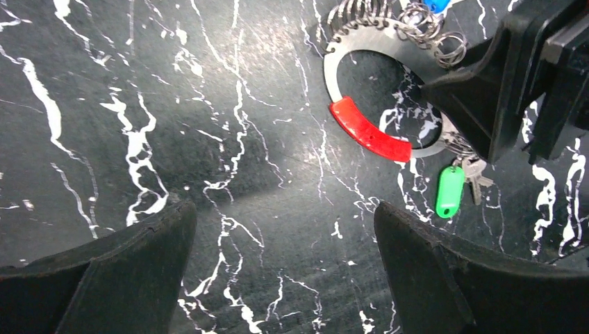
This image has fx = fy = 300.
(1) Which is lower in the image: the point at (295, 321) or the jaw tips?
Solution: the point at (295, 321)
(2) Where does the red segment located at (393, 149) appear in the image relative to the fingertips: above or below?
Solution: above
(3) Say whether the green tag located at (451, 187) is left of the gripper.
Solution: no
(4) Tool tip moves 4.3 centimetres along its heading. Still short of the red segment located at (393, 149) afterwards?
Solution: yes
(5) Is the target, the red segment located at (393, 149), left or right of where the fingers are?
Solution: right
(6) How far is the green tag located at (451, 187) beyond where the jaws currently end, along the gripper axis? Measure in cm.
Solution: around 7.3 centimetres
